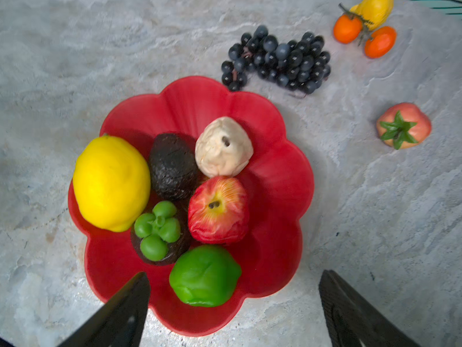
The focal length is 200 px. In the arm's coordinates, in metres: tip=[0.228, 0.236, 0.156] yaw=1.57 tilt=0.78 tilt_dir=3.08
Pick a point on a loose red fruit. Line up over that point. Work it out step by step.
Loose red fruit: at (404, 124)
Spot straight below the gripper: (226, 262)
Error right in the picture ≈ 0.227 m
Error up in the picture ≈ 0.153 m
Picture right, in the arm's axes = (cos(yaw), sin(yaw)) = (cos(1.57), sin(1.57)) = (0.001, 1.000)
Picture up, in the arm's axes = (-sin(yaw), cos(yaw)) = (-1.000, 0.001)
Move = error right × picture right + error up × picture up = 0.227 × (0.001, 1.000) + 0.153 × (-1.000, 0.001) = (-0.153, 0.227) m
New position = tip + move = (0.228, 0.236) + (-0.153, 0.227) = (0.075, 0.463) m
Length of the move = √((-0.153)² + 0.227²) = 0.274 m
Already lined up (within 0.02 m)? 0.274 ≥ 0.02, so no
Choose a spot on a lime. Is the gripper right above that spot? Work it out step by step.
Lime: at (204, 276)
Spot straight below the gripper: (226, 262)
Error right in the picture ≈ -0.019 m
Error up in the picture ≈ -0.010 m
Picture right, in the arm's axes = (cos(yaw), sin(yaw)) = (cos(1.57), sin(1.57)) = (0.001, 1.000)
Picture up, in the arm's axes = (-sin(yaw), cos(yaw)) = (-1.000, 0.001)
Move = error right × picture right + error up × picture up = -0.019 × (0.001, 1.000) + (-0.010) × (-1.000, 0.001) = (0.010, -0.019) m
New position = tip + move = (0.228, 0.236) + (0.010, -0.019) = (0.238, 0.217) m
Length of the move = √(0.010² + (-0.019)²) = 0.021 m
Lined up (within 0.02 m)? 0.021 ≥ 0.02, so no
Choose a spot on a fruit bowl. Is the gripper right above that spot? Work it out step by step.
Fruit bowl: at (279, 178)
Spot straight below the gripper: (226, 262)
Error right in the picture ≈ 0.066 m
Error up in the picture ≈ 0.086 m
Picture right, in the arm's axes = (cos(yaw), sin(yaw)) = (cos(1.57), sin(1.57)) = (0.001, 1.000)
Picture up, in the arm's axes = (-sin(yaw), cos(yaw)) = (-1.000, 0.001)
Move = error right × picture right + error up × picture up = 0.066 × (0.001, 1.000) + 0.086 × (-1.000, 0.001) = (-0.086, 0.066) m
New position = tip + move = (0.228, 0.236) + (-0.086, 0.066) = (0.142, 0.302) m
Length of the move = √((-0.086)² + 0.066²) = 0.108 m
Lined up (within 0.02 m)? 0.108 ≥ 0.02, so no
